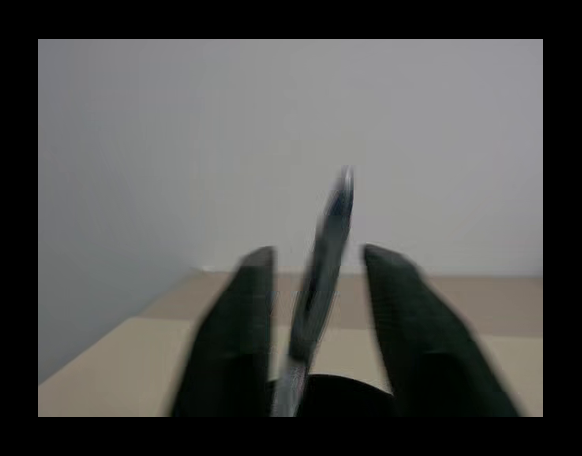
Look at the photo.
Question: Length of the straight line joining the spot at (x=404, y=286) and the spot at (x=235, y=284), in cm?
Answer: The distance from the spot at (x=404, y=286) to the spot at (x=235, y=284) is 4.0 cm.

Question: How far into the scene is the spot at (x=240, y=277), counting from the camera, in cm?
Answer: The spot at (x=240, y=277) is at a depth of 7.7 cm.

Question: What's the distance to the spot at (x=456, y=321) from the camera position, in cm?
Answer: The depth at the spot at (x=456, y=321) is 6.8 cm.

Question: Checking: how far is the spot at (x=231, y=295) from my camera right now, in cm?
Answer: The spot at (x=231, y=295) has a depth from the camera of 7.2 cm.

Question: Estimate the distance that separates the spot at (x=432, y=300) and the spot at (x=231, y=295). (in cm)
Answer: The spot at (x=432, y=300) and the spot at (x=231, y=295) sit about 4.6 cm from each other.

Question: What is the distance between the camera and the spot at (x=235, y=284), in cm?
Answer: The spot at (x=235, y=284) is at a depth of 7.5 cm.

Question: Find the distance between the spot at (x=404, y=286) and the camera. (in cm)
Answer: The picture puts the spot at (x=404, y=286) at a depth of 7.4 cm.

